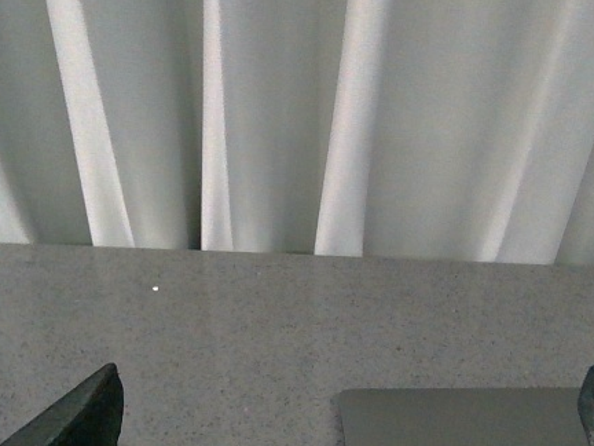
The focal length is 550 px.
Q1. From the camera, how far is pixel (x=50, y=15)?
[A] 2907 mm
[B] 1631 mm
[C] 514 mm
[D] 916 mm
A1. [C] 514 mm

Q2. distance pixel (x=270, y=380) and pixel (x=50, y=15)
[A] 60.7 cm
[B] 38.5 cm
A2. [B] 38.5 cm

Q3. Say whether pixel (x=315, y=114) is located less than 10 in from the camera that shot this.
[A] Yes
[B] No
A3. [B] No

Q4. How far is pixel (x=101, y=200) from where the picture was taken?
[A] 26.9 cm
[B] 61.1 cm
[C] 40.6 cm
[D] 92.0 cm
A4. [B] 61.1 cm

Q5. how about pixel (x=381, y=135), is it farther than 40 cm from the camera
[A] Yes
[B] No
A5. [A] Yes

